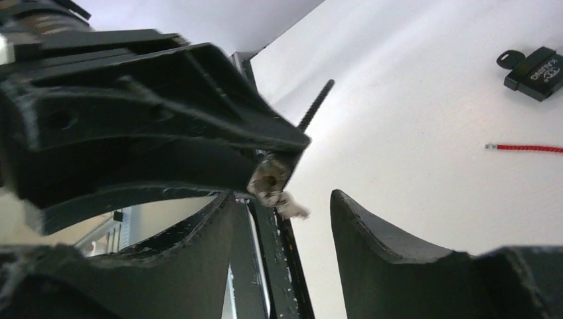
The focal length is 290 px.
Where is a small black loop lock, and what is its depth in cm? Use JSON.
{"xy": [512, 56], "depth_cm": 37.1}
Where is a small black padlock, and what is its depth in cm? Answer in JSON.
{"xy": [534, 78], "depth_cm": 34.1}
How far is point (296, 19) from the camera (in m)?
0.77
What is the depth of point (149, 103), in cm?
11.0
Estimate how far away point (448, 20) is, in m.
0.47
